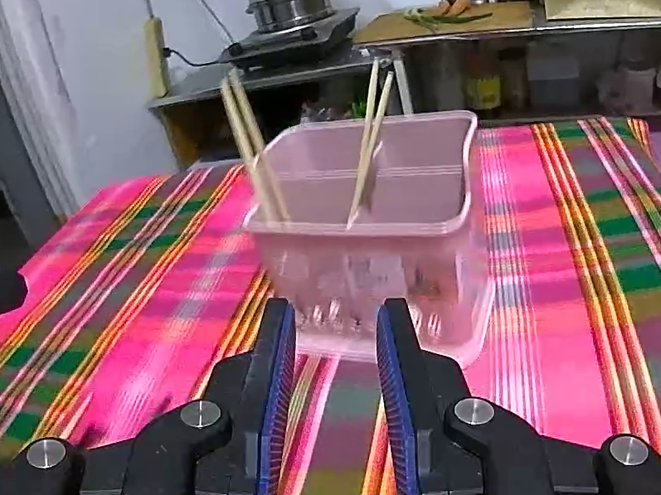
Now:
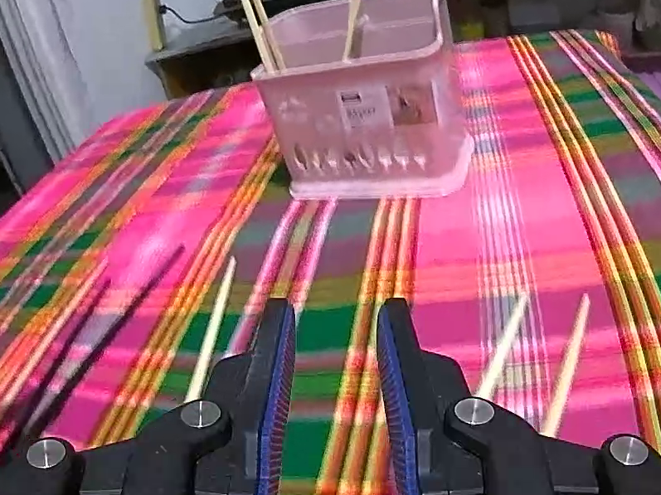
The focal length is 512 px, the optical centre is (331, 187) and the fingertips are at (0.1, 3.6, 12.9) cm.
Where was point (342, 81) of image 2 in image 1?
[350, 245]
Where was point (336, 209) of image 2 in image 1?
[338, 372]
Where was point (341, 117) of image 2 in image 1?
[347, 278]
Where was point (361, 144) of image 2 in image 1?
[369, 305]
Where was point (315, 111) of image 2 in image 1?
[318, 267]
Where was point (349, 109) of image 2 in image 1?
[357, 273]
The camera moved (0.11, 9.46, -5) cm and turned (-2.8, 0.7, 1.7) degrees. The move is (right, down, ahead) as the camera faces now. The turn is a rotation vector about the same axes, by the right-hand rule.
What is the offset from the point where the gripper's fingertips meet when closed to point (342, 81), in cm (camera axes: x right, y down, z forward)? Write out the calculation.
Same point in image 1: (350, 245)
Lens distortion: small
Corrected for the turn = (350, 245) rotated by (2.8, -0.7, -1.7) degrees = (345, 219)
Disparity in y = 219 - 81 = 138 px
Pixels from centre = 219 - 187 = 32 px
Depth = (focal length · move down - pixels from centre · move ahead) / disparity = (512 · 9.46 - 32 · (-5)) / 138 = (4843.52 - (-160)) / 138 = 5003.52 / 138 = 36.3 cm
Right of the camera = (x - centre x) · depth / focal length = (342 - 331) · 36.3 / 512 = 0.8 cm
Down from the camera = (y - centre y) · depth / focal length = (81 - 187) · 36.3 / 512 = -7.5 cm
Offset = (right, down, depth) - fingertips = (0.8, -7.5, 36.3) - (0.1, 3.6, 12.9) = (0.7, -11.1, 23.4) cm
Would closing now pinch that exact spot? no
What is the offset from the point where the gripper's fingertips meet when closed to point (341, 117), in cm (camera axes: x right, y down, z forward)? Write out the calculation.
Same point in image 1: (347, 278)
Lens distortion: small
Corrected for the turn = (347, 278) rotated by (2.8, -0.7, -1.7) degrees = (343, 252)
Disparity in y = 252 - 117 = 135 px
Pixels from centre = 252 - 187 = 65 px
Depth = (focal length · move down - pixels from centre · move ahead) / disparity = (512 · 9.46 - 65 · (-5)) / 135 = (4843.52 - (-325)) / 135 = 5168.52 / 135 = 38.3 cm
Right of the camera = (x - centre x) · depth / focal length = (341 - 331) · 38.3 / 512 = 0.7 cm
Down from the camera = (y - centre y) · depth / focal length = (117 - 187) · 38.3 / 512 = -5.2 cm
Offset = (right, down, depth) - fingertips = (0.7, -5.2, 38.3) - (0.1, 3.6, 12.9) = (0.6, -8.8, 25.4) cm
Would closing now pinch that exact spot? no
